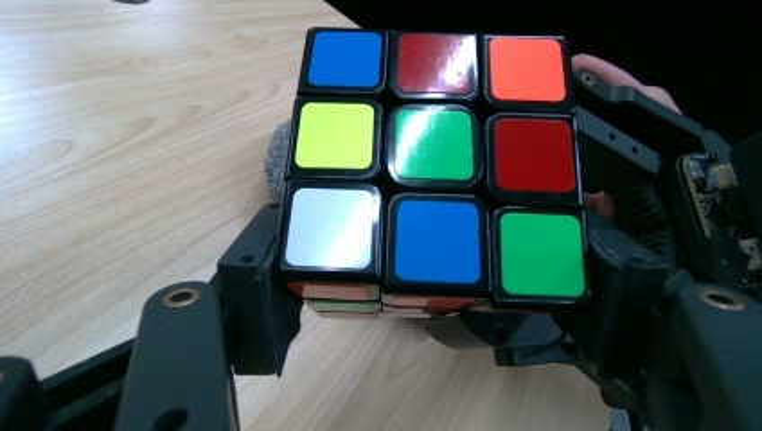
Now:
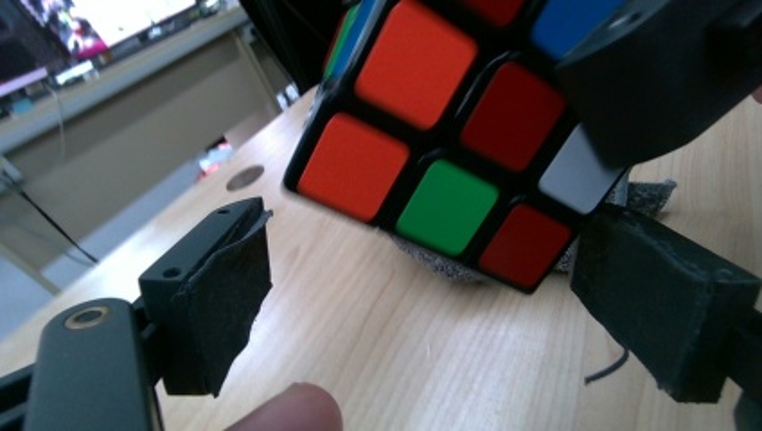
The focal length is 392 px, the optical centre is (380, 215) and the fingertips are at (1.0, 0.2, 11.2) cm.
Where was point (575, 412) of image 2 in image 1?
[342, 409]
